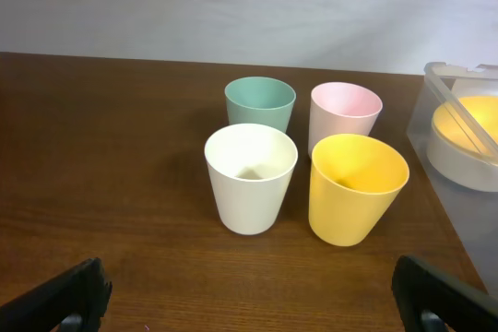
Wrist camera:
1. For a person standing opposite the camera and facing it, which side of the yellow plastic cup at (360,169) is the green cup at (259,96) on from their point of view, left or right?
Right
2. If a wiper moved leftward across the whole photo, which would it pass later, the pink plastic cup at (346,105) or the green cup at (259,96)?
The green cup
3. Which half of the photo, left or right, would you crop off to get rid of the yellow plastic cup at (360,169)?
Right
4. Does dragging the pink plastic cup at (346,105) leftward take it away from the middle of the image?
No
